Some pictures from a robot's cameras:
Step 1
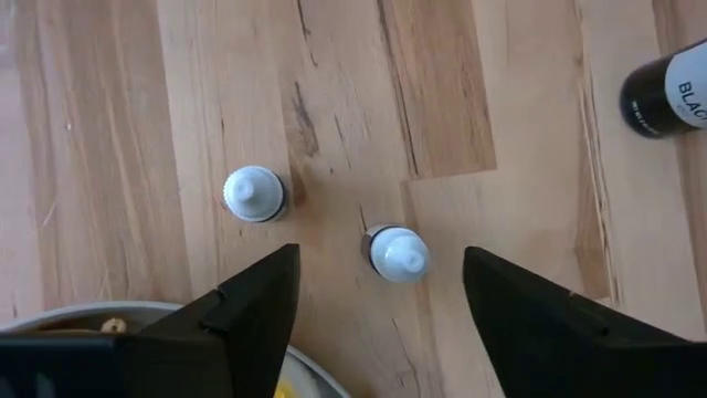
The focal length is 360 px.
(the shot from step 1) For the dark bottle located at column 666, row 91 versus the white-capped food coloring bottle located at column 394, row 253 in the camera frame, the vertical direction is up.
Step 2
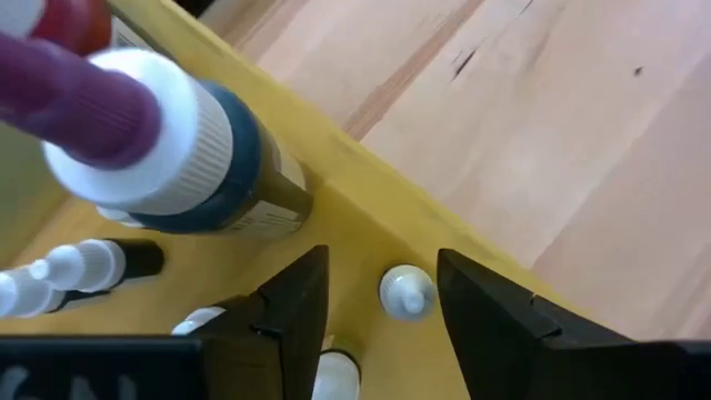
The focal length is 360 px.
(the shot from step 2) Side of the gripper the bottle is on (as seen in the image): left
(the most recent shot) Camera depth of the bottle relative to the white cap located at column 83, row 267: closer.
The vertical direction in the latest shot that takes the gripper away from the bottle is down.
